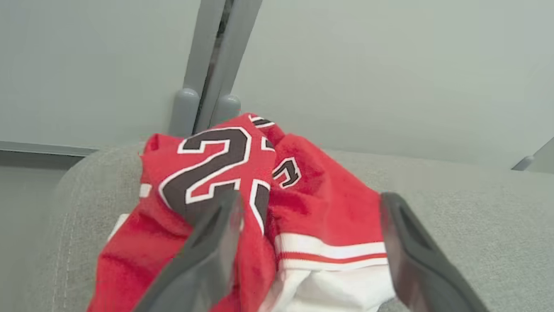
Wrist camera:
The camera sees the point at (257, 55) at a depth of 57.4 cm.
The estimated depth of the point at (59, 45) from the camera is 49.0 cm.
The camera sees the point at (467, 127) at a depth of 83.3 cm.
From the look of it, the point at (232, 26) is 53.4 cm from the camera.
Going straight from the point at (232, 26) to the point at (23, 176) covers 45.0 cm.
The distance from the camera to the point at (253, 108) is 64.6 cm.
The distance between the lens and the point at (302, 17) is 54.3 cm.
Measured from the camera, the point at (23, 176) is 61.9 cm away.
